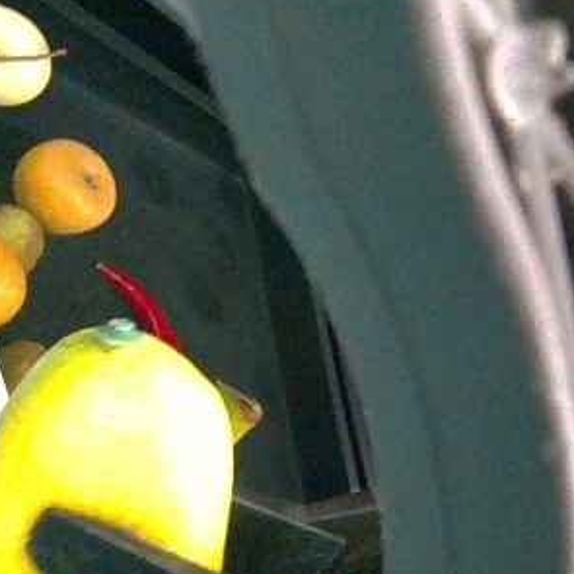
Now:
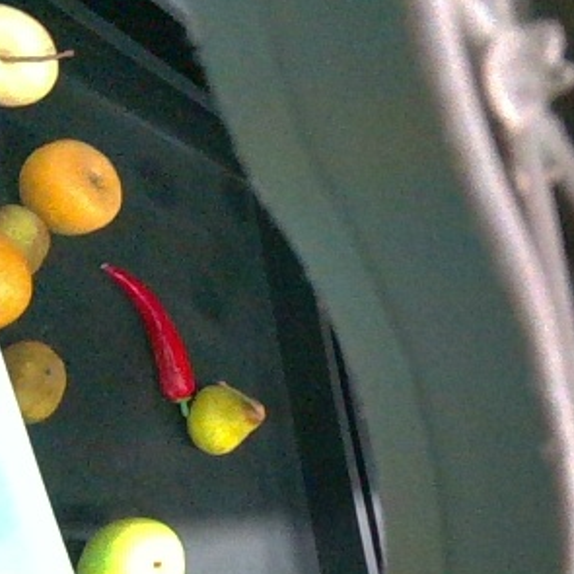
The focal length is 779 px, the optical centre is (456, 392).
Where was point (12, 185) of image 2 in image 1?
[6, 185]
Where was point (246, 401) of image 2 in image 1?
[242, 400]
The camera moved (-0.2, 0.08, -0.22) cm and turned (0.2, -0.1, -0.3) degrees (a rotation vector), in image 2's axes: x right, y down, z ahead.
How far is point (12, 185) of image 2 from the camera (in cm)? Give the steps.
Same point in image 1: (6, 185)
Lens distortion: small
Corrected for the turn = (6, 185) rotated by (-0.2, 0.1, 0.3) degrees = (9, 186)
Disparity in x = 9 - 12 = -3 px, too small to triangulate
Depth by eye ≈ 65.3 cm
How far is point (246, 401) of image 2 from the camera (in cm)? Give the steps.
Same point in image 1: (242, 400)
Lens distortion: small
Corrected for the turn = (242, 400) rotated by (-0.2, 0.1, 0.3) degrees = (243, 402)
Disparity in x = 243 - 246 = -3 px, too small to triangulate
Depth by eye ≈ 79.5 cm
